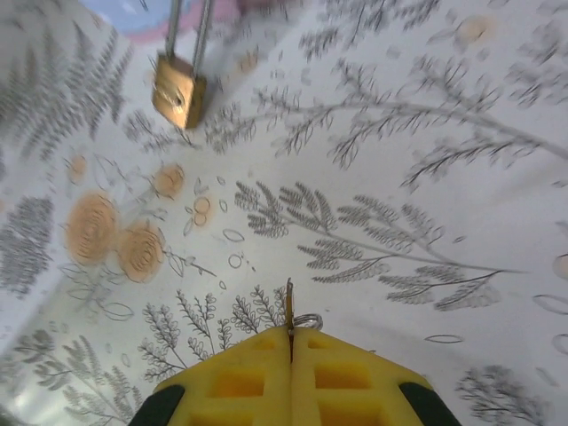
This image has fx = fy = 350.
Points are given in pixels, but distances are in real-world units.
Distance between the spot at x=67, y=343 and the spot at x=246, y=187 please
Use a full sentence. Measured point to point, the spot at x=67, y=343 and the spot at x=246, y=187 are 13.1 cm apart.
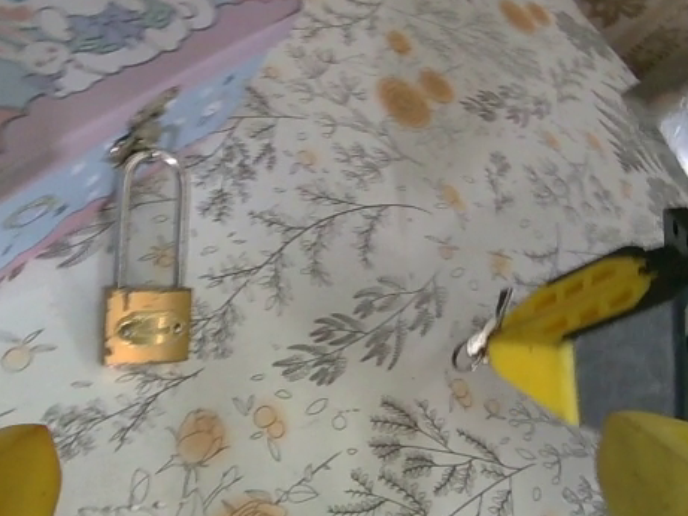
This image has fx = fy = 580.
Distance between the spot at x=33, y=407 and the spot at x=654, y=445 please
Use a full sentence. Measured point to point, the spot at x=33, y=407 and the spot at x=654, y=445 are 17.0 cm apart.
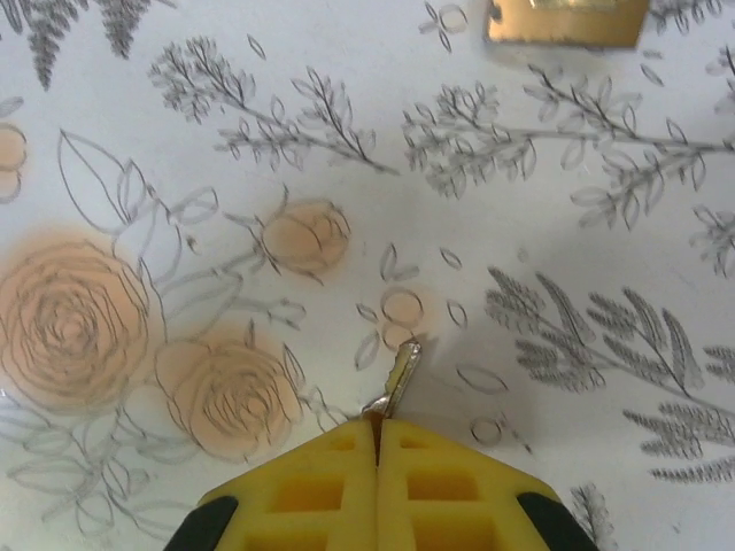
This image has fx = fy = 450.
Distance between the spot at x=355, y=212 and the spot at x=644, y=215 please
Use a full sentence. Measured point to point, the spot at x=355, y=212 and the spot at x=644, y=215 are 6.2 cm apart.
